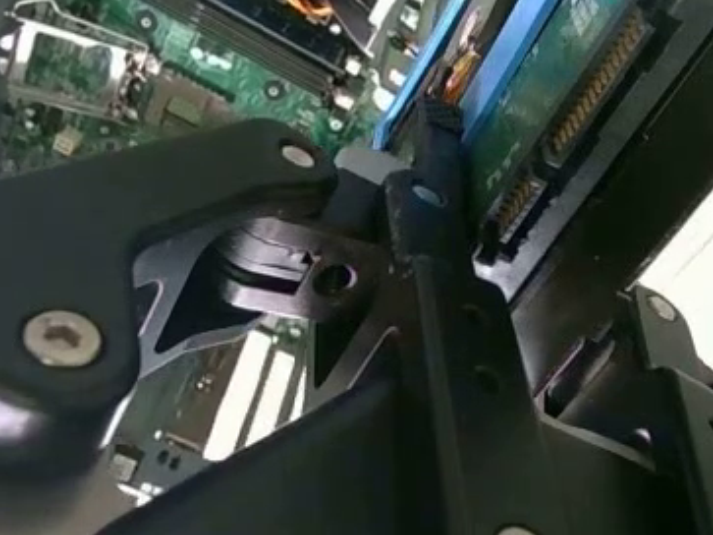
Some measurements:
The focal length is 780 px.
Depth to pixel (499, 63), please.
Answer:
Around 5.5 inches.
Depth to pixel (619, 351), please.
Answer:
Around 4.5 inches.
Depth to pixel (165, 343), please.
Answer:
Around 4.0 inches.
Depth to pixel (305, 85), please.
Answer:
Around 16.6 inches.
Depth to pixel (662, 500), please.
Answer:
Around 3.3 inches.
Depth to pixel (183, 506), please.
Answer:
Around 2.6 inches.
